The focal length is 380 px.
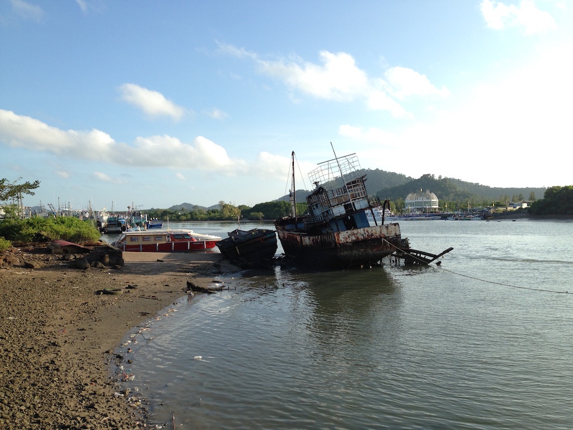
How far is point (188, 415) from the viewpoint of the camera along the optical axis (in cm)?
639

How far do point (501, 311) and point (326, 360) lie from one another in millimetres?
8504

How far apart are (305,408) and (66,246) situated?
20.3 metres

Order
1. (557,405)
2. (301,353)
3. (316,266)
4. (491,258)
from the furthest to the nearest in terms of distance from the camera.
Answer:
1. (491,258)
2. (316,266)
3. (301,353)
4. (557,405)

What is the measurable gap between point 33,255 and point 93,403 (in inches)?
727

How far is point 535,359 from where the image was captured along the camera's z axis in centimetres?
933

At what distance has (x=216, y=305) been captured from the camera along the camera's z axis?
14.9m

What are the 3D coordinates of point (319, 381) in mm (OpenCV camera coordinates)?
(695, 3533, 8055)

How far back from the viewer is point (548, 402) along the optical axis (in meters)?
7.25

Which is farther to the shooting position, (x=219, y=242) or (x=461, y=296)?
(x=219, y=242)

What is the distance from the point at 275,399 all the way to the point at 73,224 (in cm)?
3469

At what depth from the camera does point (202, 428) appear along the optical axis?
235 inches

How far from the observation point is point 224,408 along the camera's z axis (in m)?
6.75

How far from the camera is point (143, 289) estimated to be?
1650 centimetres

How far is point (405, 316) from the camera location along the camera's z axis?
13672 millimetres

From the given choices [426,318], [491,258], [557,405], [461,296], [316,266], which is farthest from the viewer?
[491,258]

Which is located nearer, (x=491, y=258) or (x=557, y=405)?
(x=557, y=405)

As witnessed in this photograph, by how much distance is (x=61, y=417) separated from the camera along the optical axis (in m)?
5.48

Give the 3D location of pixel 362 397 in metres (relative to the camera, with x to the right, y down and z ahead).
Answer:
(1.47, 3.52, 7.34)

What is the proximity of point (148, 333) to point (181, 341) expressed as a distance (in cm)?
115

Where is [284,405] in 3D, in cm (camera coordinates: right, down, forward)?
(-4, 349, 698)

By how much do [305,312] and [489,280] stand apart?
12597 mm

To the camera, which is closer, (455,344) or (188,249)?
(455,344)
